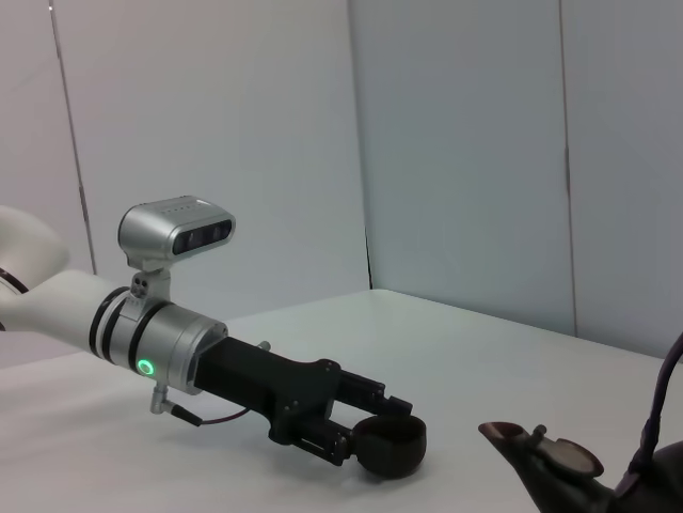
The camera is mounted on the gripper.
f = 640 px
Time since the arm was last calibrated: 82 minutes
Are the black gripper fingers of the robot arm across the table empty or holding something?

They are at a dark, rounded cup-like object, which they appear to be holding.

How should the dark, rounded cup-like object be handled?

Hold it gently but firmly by its sides and keep it level in case there is something inside.

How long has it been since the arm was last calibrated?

It has been 82 minutes since the arm was last calibrated.

Report the depth value at pixel x=146, y=22. Answer in cm.

81.7 cm.

How far away does the green light at x=145, y=368 sit from the point where this was shot, in cm?

45.9 cm.

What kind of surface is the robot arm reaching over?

It is reaching over a plain white surface with pale panels standing behind it.

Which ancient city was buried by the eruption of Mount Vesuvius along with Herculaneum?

Pompeii was buried by the eruption in AD 79.

For the log: distance between pixel x=337, y=354 and the green light at x=145, y=368, in cm?

28.7 cm.

